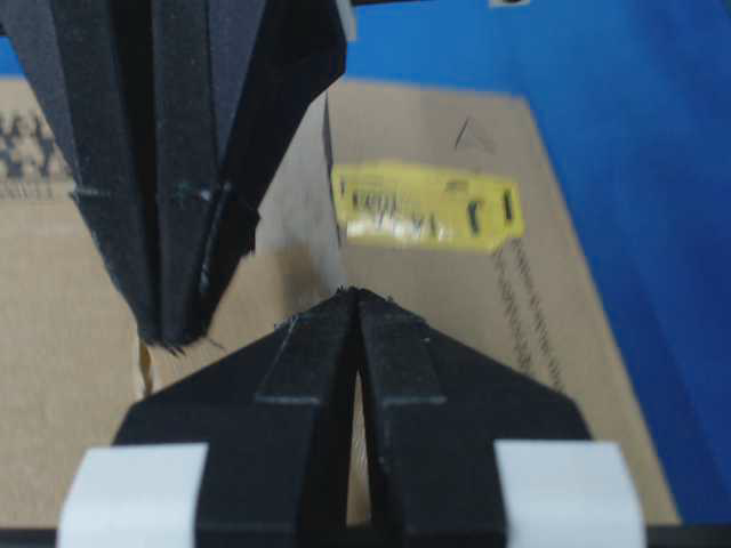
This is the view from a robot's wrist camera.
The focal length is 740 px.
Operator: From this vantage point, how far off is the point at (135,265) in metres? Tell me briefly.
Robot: Roughly 0.116 m.
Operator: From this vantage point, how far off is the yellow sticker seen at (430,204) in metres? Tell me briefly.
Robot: Roughly 0.231 m.
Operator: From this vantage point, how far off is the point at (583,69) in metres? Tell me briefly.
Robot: Roughly 0.471 m.
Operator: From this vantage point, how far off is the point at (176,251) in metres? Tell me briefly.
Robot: Roughly 0.115 m.
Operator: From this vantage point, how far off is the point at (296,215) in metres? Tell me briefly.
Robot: Roughly 0.223 m.
